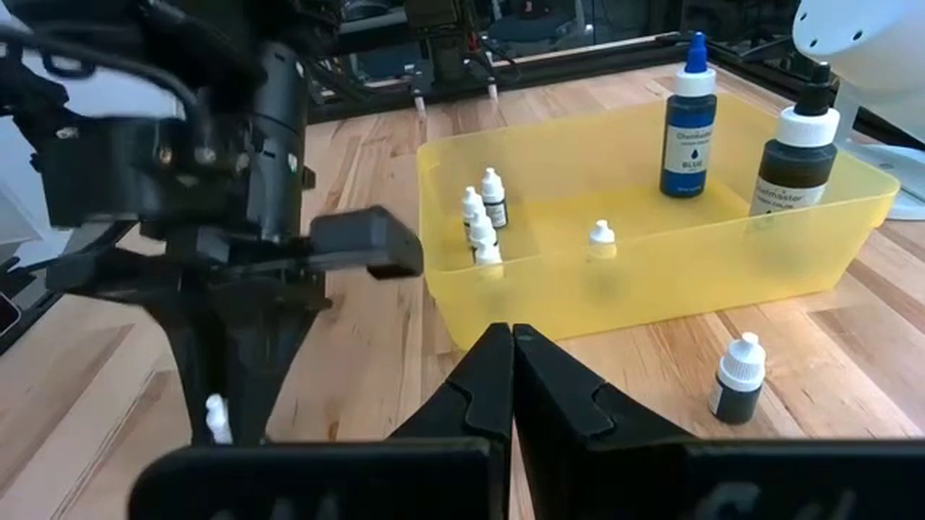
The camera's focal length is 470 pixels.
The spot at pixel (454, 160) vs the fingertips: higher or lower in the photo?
higher
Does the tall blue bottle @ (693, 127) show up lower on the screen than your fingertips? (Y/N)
N
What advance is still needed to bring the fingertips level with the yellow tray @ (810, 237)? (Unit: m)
0.137 m
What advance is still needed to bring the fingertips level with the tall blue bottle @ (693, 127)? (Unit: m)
0.265 m
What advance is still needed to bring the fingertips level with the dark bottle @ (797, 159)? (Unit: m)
0.160 m
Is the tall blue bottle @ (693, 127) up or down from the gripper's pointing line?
up
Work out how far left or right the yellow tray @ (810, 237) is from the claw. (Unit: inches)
right 6.6 in
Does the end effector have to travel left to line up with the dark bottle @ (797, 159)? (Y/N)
N
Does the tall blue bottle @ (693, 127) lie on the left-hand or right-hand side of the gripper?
right
